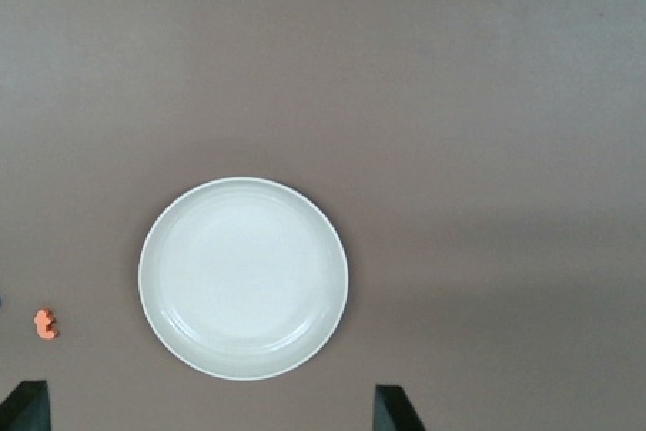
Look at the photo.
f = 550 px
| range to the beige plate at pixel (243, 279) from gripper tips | 37.8cm |
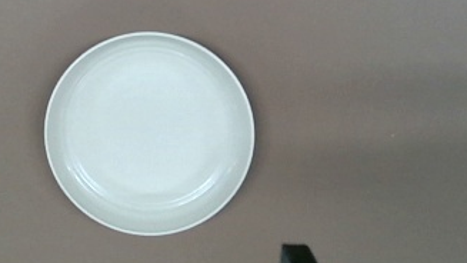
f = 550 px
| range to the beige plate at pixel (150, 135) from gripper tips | 37.9cm |
